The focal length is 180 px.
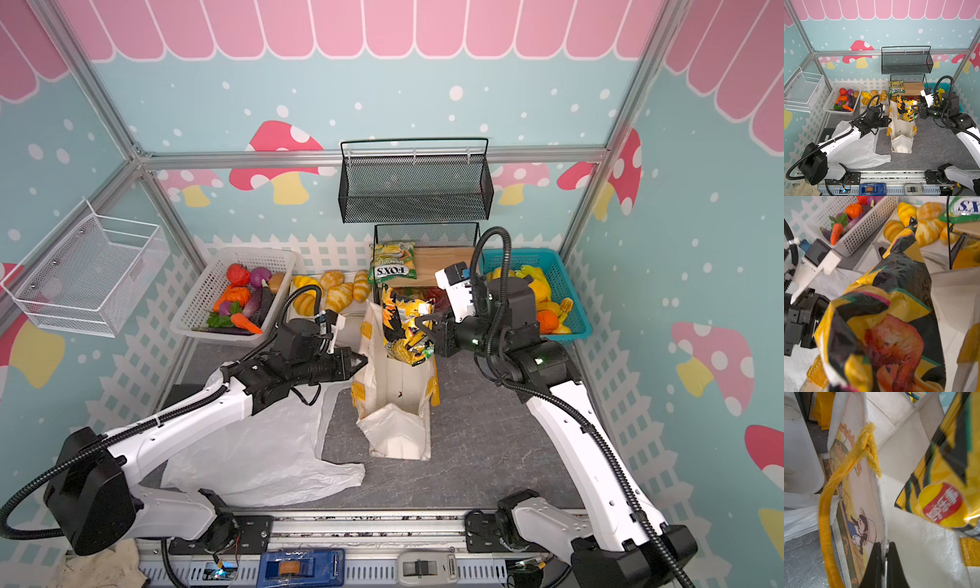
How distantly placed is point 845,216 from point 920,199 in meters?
0.286

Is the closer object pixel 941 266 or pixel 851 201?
pixel 941 266

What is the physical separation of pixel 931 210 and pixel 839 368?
591 millimetres

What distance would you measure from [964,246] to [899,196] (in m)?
0.404

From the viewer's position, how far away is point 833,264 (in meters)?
0.253

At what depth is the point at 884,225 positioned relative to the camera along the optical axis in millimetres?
651

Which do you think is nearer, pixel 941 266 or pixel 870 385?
pixel 870 385

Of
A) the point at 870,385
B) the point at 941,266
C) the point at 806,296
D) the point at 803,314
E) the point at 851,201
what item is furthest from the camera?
the point at 851,201

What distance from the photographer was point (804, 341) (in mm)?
267

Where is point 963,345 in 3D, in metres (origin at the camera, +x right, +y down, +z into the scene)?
(0.085, 0.049, 0.222)

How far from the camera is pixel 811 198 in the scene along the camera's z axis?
721 millimetres

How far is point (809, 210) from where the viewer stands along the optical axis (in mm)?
737

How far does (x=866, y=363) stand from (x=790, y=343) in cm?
20.2

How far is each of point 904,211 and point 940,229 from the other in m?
0.145

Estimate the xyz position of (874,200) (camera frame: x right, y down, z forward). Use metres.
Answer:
(-0.032, -0.338, 0.673)

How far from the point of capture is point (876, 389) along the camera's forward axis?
74 mm

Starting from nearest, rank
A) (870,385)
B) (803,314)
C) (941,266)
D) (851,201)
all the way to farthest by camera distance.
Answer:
1. (870,385)
2. (803,314)
3. (941,266)
4. (851,201)

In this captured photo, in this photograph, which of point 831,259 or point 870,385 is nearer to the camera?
point 870,385

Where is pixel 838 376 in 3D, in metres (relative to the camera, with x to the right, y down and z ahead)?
(-0.016, 0.027, 0.067)

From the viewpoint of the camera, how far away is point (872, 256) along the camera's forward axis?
61.2 centimetres

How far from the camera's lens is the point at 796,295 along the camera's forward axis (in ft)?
0.815

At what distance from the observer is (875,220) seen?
0.625 m

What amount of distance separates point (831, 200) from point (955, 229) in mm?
548
